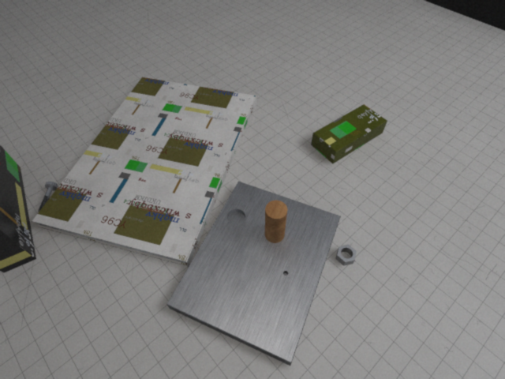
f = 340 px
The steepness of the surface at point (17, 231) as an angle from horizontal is 90 deg.
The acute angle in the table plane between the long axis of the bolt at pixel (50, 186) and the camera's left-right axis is 89 deg.
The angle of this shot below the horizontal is 54 deg.
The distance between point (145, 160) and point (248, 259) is 17cm.
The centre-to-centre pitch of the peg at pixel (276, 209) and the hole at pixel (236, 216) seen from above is 4cm.
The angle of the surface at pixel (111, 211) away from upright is 90 deg.
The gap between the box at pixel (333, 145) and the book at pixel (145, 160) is 8cm.
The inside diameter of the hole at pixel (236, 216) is 2cm.
